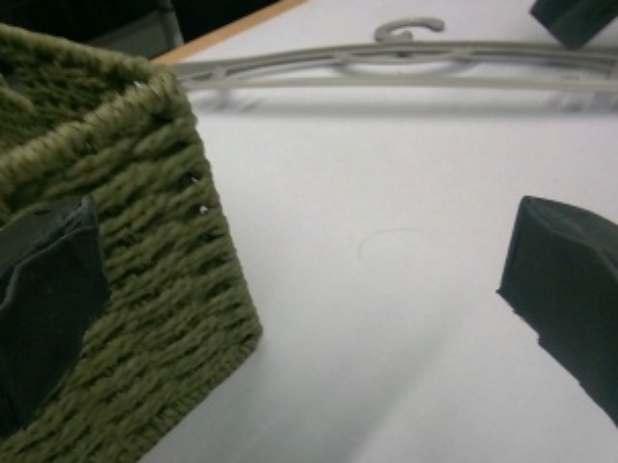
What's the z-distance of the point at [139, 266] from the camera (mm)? About 127 mm.
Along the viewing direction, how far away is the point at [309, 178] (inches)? About 11 in.
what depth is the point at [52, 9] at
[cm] About 149 cm.
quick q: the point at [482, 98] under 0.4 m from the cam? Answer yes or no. Yes.
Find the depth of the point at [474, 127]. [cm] About 30 cm.
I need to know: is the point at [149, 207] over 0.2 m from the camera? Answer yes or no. No.
